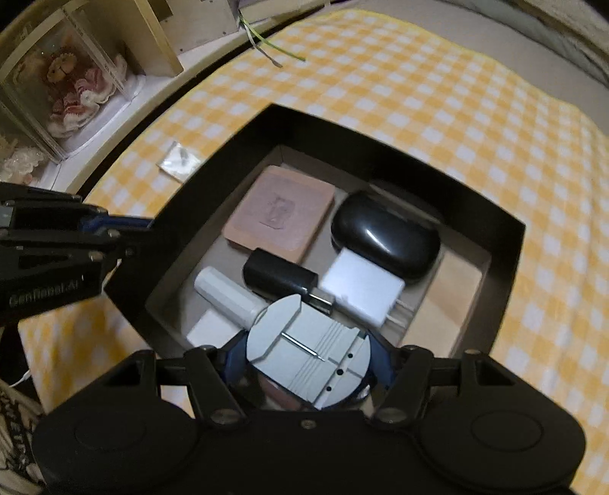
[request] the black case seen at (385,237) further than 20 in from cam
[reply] no
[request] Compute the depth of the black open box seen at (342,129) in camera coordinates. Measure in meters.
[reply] The black open box seen at (342,129) sits about 0.171 m away.
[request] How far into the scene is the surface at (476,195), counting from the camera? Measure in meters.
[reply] Somewhere near 0.145 m.
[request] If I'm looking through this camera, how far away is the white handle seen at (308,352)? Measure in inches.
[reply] It's about 4.8 in away.
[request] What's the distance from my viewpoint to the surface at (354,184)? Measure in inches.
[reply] I'd estimate 8.2 in.
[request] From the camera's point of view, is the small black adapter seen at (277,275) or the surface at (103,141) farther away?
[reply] The surface at (103,141) is the farther one.
